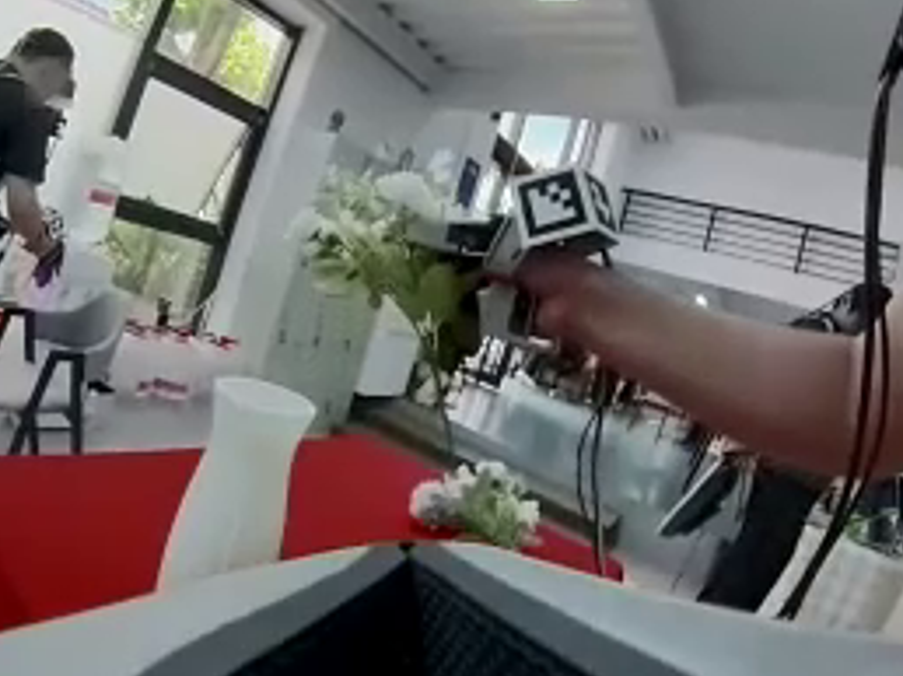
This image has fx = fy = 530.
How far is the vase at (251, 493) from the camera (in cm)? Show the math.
True size ≈ 7.0 cm
Edge pixels: (194, 478), (286, 503)
Apparent size = √((286 - 194)² + (503 - 478)²) = 95 px
Depth = focal length × true size / apparent size = 530 × 7.0 / 95 = 39.1 cm
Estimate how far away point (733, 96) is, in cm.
289.3
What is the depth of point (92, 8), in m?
2.411
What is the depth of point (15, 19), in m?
2.125
